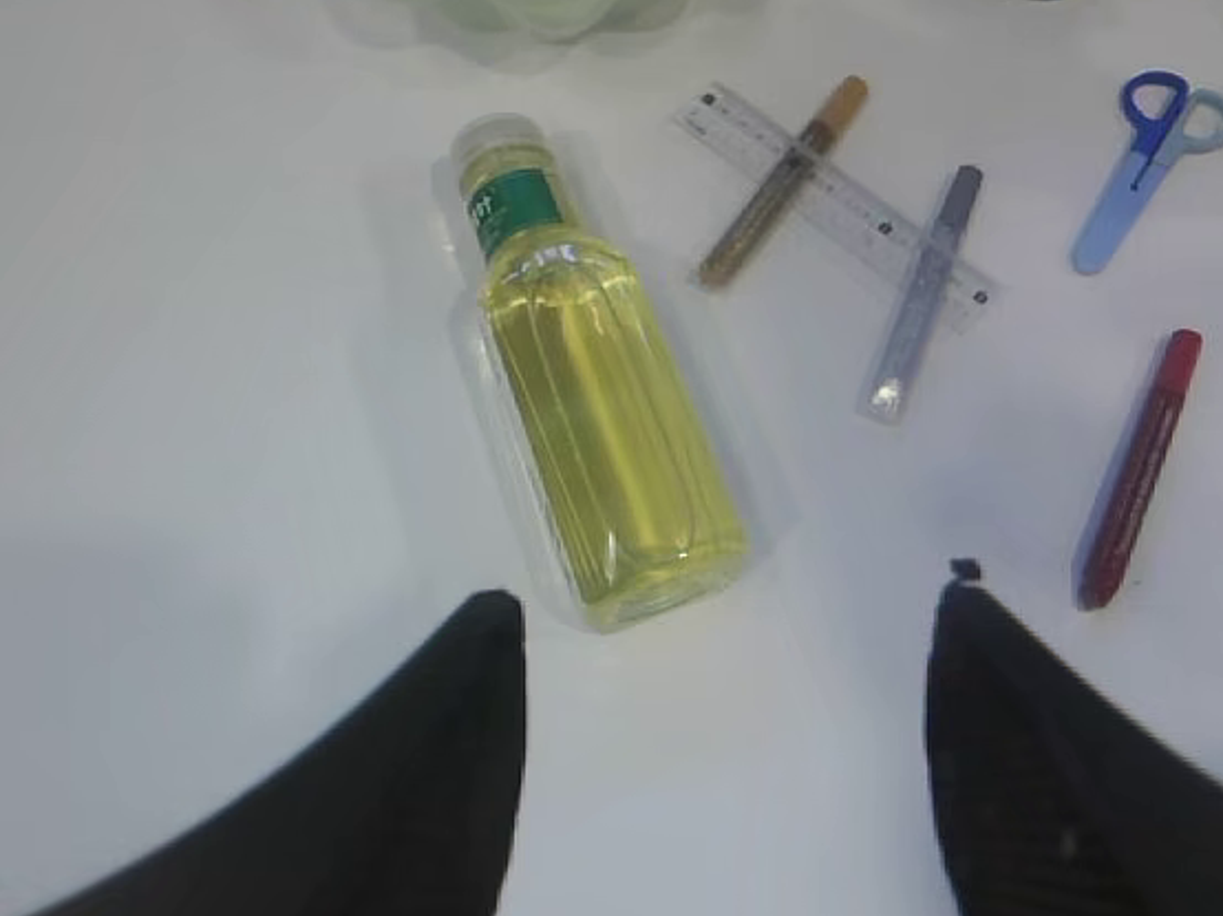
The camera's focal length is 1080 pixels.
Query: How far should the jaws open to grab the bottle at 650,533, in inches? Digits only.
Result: 2.3
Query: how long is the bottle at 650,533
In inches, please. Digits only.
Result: 8.0
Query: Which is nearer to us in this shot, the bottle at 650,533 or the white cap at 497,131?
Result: bottle
